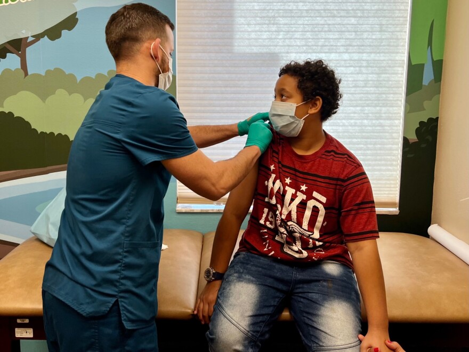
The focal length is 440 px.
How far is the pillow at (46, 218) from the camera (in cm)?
222.3
